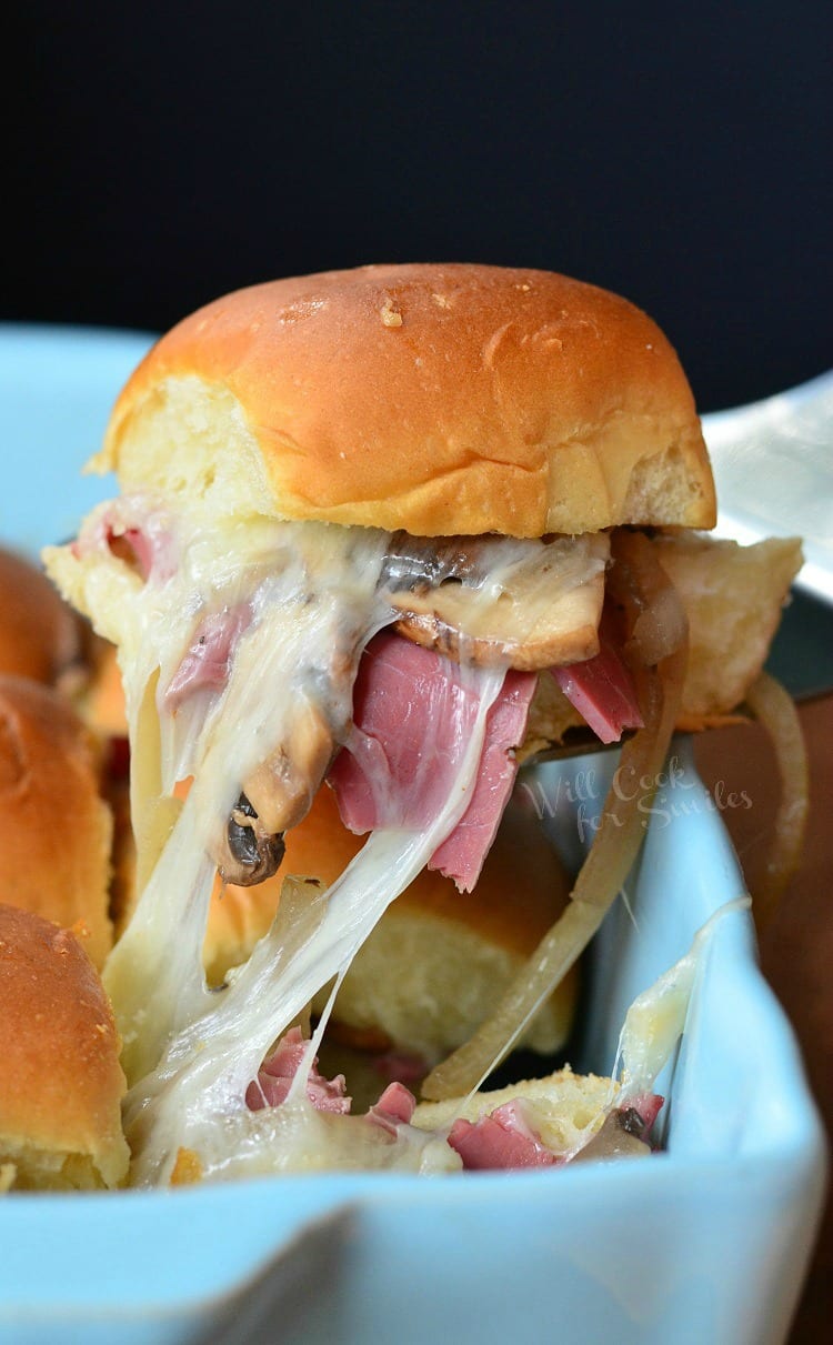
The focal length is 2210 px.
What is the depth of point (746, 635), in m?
0.264
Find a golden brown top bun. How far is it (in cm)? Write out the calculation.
Position in the image: (420, 403)
Opposite edges: (119, 399), (694, 414)
Size in pixels = sqrt((694 - 119)^2 + (414 - 399)^2) = 575 px
Physical size: about 6.1 cm
Distance from the camera = focal length * physical size / size in pixels = 2210 * 6.1 / 575 = 23.4 cm
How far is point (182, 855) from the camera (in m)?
0.240
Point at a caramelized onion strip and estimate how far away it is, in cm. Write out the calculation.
Position in the image: (612, 832)
Opposite edges: (463, 1094), (673, 590)
Size in pixels = sqrt((673 - 463)^2 + (1094 - 590)^2) = 546 px
Physical size: about 6.1 cm
Distance from the camera = focal length * physical size / size in pixels = 2210 * 6.1 / 546 = 24.7 cm
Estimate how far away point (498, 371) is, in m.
0.230
